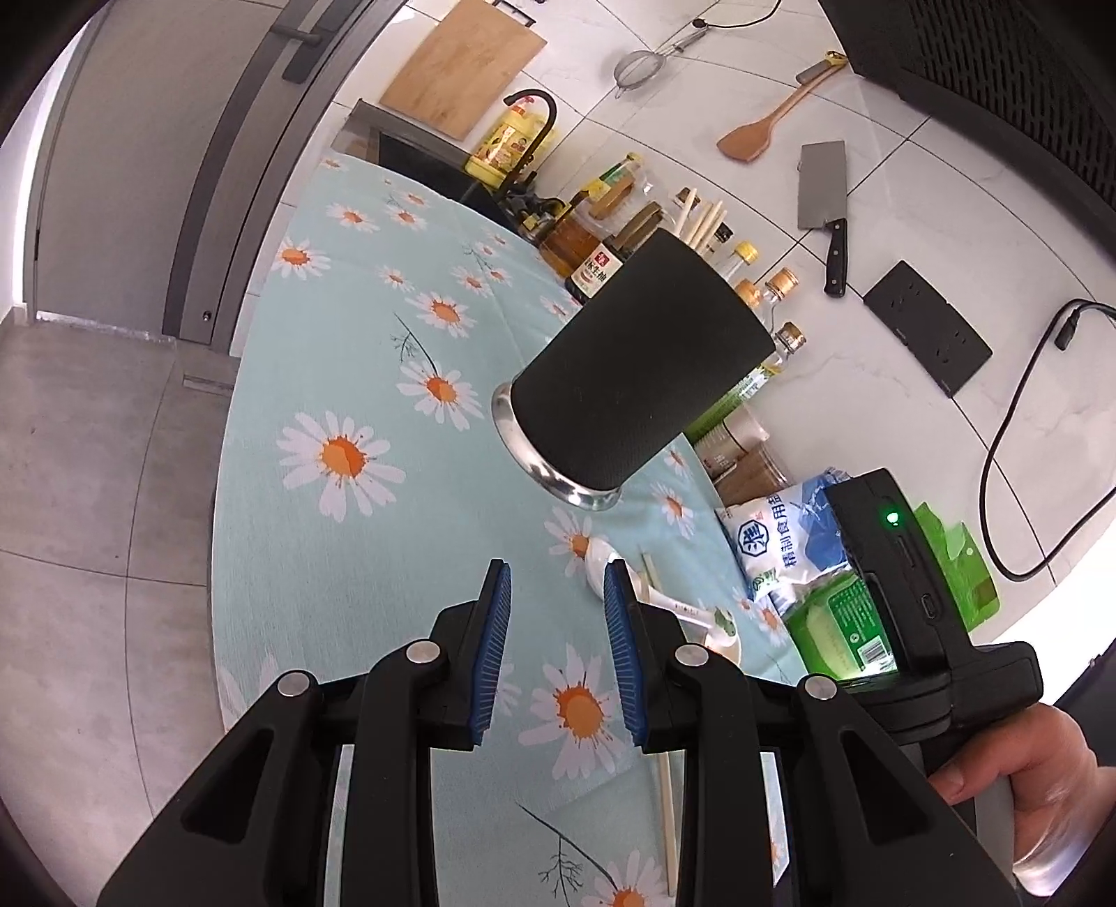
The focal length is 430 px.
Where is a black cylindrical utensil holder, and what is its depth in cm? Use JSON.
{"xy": [664, 338], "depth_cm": 22.2}
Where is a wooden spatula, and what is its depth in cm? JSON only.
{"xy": [745, 143], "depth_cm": 54.6}
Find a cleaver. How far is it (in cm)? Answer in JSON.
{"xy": [823, 178], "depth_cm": 44.8}
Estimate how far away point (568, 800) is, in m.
0.140
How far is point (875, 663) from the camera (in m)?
0.328
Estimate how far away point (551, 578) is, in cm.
22.4
